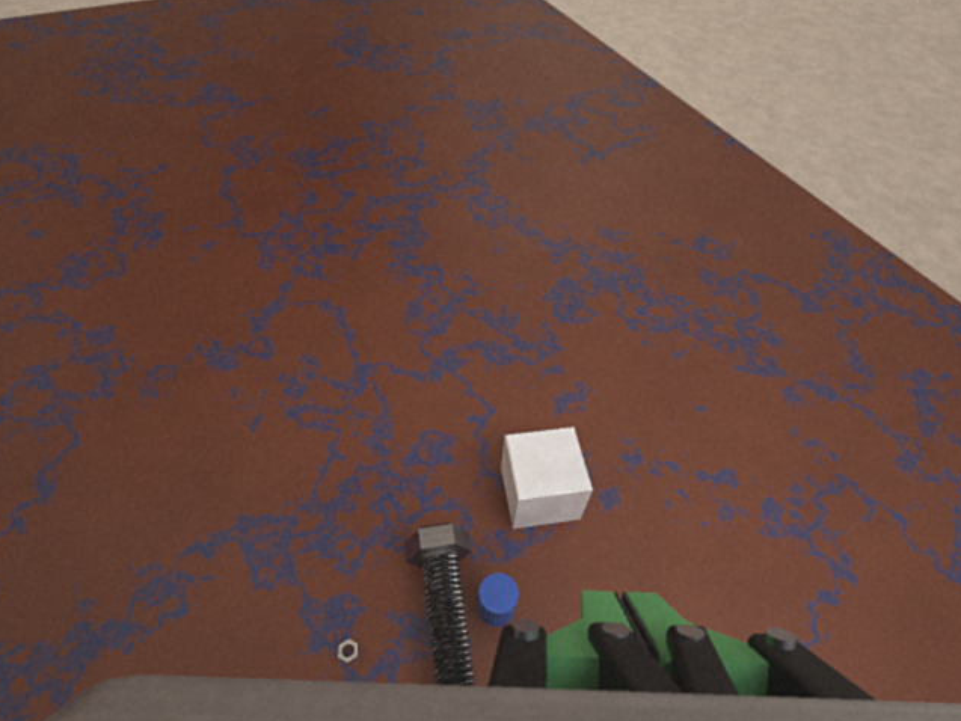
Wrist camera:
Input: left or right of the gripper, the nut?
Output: Left
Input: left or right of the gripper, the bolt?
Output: Left
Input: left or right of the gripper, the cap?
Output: Left
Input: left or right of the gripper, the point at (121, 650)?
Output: Left
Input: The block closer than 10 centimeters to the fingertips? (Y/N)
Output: N
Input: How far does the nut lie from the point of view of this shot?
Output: 28.0 centimeters
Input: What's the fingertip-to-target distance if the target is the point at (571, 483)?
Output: 18.5 centimeters
